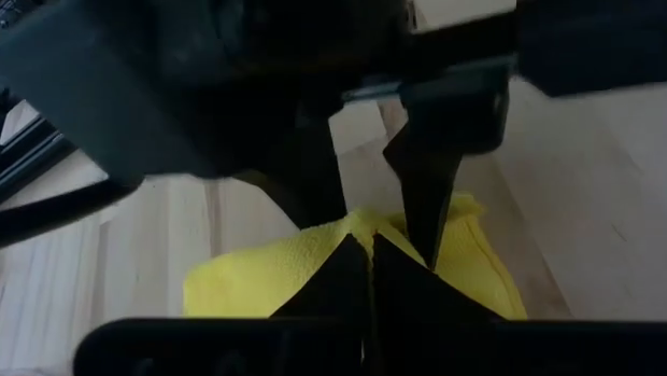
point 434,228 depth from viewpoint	0.121 metres
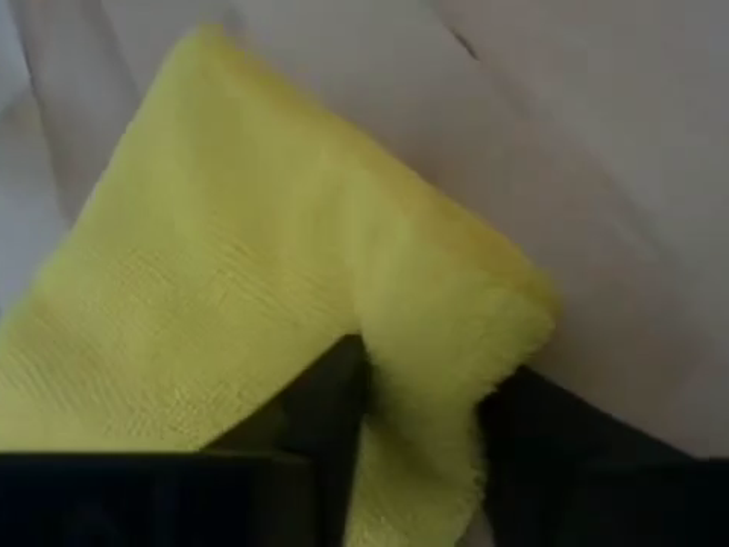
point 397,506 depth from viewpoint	0.096 metres
